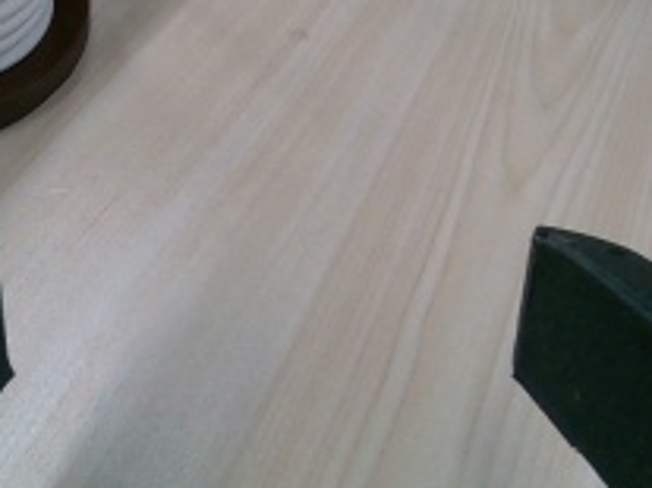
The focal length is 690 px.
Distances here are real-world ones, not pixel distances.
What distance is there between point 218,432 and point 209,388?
1.0 cm

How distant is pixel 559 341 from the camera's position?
97mm

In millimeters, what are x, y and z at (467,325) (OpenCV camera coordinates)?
(34, 20, 180)

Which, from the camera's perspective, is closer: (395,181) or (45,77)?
(45,77)

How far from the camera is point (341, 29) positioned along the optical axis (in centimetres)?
23.2

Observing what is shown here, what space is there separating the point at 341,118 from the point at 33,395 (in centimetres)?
12.0

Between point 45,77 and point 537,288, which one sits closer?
point 537,288

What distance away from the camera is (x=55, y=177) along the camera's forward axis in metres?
0.169

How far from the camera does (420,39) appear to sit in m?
0.239

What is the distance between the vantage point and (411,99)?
0.221 meters

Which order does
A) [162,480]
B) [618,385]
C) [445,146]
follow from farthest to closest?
[445,146], [162,480], [618,385]

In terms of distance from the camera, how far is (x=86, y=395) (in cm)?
14.1

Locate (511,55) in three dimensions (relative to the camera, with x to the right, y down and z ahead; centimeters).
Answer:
(6.2, -6.5, 24.6)

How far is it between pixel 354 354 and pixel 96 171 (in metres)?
0.081

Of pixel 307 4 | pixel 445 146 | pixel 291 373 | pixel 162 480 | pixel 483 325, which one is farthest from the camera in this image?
pixel 307 4

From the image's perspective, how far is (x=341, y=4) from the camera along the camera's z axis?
0.239 metres

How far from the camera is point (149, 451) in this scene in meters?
0.139

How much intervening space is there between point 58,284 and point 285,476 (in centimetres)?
6.7

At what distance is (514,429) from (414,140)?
8.7cm

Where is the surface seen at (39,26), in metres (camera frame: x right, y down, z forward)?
(-0.078, -0.060, 0.175)

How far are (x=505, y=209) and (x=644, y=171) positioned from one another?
5.4 centimetres

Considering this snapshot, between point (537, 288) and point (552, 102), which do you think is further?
point (552, 102)

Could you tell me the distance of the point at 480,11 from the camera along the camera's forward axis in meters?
0.257
